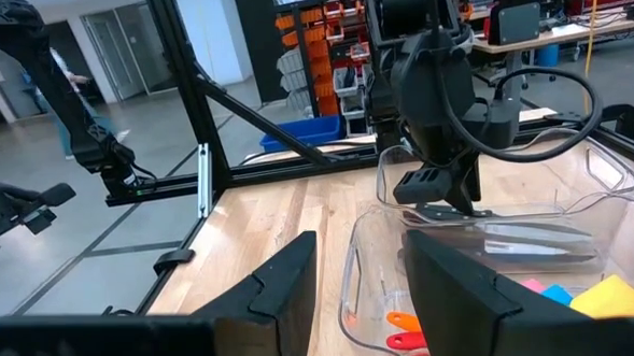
Question: Could you check which is nearer to the camera, the pale wooden table @ [270, 222] or pixel [299, 102]?
Answer: the pale wooden table @ [270, 222]

Question: Give the depth of pixel [114, 39] relative to the camera. In feet, please.
Answer: 17.9 ft

Question: Check whether the distance from the camera to pixel [410, 66] is below 2 ft. Return a boolean.
Answer: true

Question: Is pixel [590, 242] nearer to the camera than pixel [94, 243], or the other way round?
Answer: pixel [590, 242]

